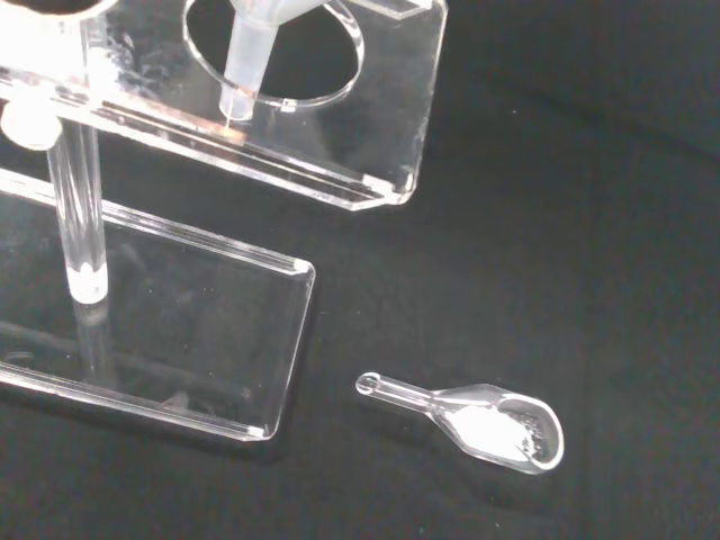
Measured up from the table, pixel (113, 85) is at 0.182 m.
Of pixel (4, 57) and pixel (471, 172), pixel (4, 57) is higher.
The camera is 0.313 m above the table.
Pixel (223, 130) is 0.183 m above the table.
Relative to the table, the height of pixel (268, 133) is 0.184 m.
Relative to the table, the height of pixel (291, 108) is 0.185 m.
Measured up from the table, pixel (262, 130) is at 0.184 m.
